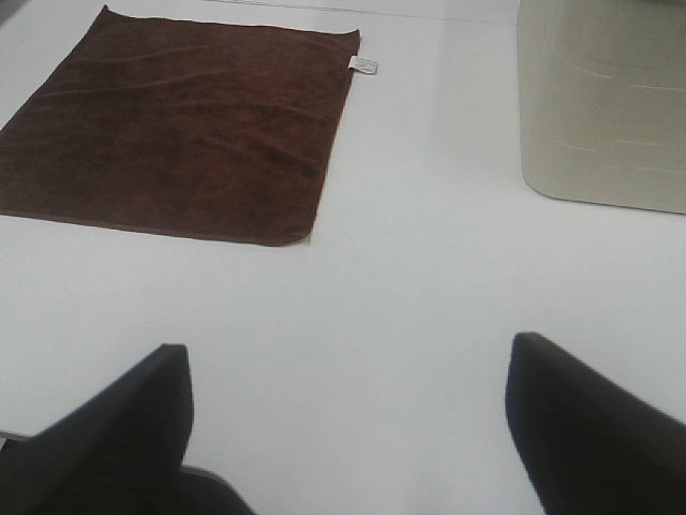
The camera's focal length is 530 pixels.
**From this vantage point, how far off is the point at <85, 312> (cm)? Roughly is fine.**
39 cm

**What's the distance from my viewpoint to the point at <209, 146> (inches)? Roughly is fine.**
19 in

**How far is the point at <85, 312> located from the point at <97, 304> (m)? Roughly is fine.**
0.01 m

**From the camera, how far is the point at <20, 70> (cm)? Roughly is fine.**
56 cm

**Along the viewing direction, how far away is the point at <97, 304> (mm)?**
398 mm

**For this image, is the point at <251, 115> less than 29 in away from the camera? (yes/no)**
yes

